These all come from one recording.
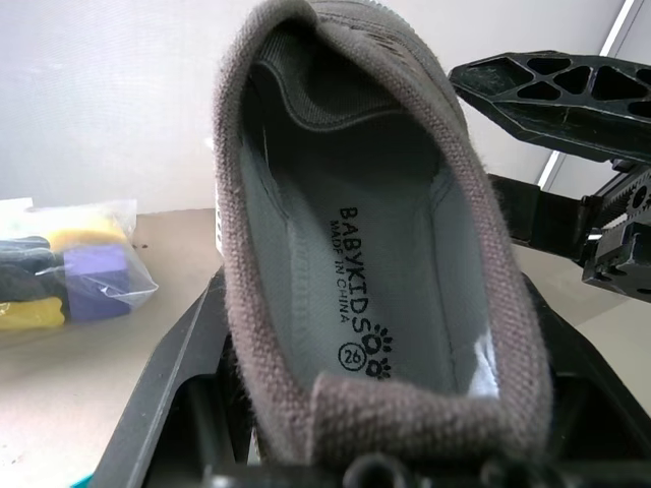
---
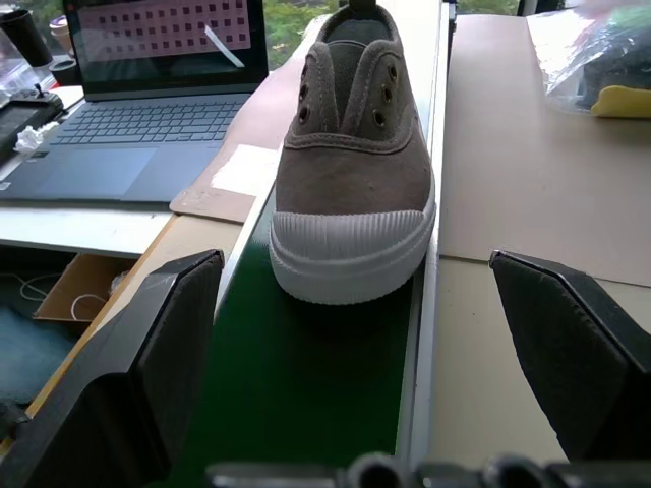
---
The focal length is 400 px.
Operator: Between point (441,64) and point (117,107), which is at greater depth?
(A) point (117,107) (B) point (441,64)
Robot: A
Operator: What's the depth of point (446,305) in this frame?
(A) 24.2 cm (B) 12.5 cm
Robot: A
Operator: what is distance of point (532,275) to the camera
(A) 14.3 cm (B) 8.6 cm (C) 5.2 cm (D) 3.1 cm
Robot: B
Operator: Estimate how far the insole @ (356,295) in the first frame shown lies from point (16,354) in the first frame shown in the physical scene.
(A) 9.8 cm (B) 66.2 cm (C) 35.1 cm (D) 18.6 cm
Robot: C
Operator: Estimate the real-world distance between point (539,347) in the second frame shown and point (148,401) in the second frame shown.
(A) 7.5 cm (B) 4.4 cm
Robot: A
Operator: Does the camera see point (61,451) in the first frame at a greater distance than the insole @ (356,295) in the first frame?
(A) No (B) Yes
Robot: B
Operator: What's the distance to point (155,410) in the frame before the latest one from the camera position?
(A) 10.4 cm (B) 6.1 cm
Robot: B
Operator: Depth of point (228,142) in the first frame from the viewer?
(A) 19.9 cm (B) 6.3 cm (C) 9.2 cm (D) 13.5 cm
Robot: B
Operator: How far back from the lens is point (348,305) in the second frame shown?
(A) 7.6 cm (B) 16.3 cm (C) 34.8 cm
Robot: B
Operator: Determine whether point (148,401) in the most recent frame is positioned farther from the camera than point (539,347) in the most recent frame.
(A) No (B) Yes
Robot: A
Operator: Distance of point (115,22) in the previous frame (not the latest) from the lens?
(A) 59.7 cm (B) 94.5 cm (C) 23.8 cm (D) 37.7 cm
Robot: D
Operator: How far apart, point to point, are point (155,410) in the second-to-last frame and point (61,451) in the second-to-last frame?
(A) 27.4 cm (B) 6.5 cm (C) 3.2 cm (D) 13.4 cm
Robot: A
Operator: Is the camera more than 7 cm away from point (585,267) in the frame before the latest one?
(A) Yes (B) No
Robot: A
